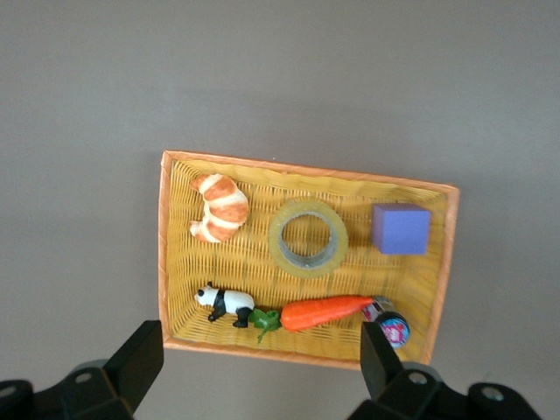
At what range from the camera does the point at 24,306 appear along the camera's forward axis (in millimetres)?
550

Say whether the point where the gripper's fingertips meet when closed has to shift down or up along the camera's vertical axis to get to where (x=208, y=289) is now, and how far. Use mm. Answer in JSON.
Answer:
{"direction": "down", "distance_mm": 52}

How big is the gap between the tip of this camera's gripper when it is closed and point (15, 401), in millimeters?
96

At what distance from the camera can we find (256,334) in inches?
20.34

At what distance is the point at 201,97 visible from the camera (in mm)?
487

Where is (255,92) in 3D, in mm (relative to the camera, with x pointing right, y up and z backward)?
(-39, 174, -486)

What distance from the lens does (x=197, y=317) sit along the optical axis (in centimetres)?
52.7

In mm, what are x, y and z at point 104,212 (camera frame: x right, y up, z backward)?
(-275, 2, -520)

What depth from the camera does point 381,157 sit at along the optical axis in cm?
50.2

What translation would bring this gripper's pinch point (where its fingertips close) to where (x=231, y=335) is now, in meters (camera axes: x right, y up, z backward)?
(-0.067, -0.121, -0.345)

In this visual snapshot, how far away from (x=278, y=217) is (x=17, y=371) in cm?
52.7

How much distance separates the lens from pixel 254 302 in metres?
0.521

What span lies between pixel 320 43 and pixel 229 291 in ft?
1.262

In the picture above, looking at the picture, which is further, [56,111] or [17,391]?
[56,111]

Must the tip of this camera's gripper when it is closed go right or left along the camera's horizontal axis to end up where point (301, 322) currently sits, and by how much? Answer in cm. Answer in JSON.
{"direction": "right", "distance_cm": 3.8}

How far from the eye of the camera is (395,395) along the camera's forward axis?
0.316 ft

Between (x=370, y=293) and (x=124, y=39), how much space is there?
52.1cm

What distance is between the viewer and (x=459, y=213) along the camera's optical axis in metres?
0.517

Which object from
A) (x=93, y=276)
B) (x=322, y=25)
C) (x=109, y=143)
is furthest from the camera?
(x=93, y=276)

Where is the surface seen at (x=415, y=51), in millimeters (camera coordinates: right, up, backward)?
(186, 229, -473)

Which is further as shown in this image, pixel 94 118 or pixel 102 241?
pixel 102 241

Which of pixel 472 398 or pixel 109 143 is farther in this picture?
pixel 109 143

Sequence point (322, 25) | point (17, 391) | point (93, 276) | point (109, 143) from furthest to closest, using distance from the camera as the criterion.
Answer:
point (93, 276) > point (109, 143) > point (322, 25) > point (17, 391)

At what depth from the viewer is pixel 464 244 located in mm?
527

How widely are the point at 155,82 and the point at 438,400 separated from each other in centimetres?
51.0

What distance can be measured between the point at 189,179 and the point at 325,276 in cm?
25.3

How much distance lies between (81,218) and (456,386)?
0.675m
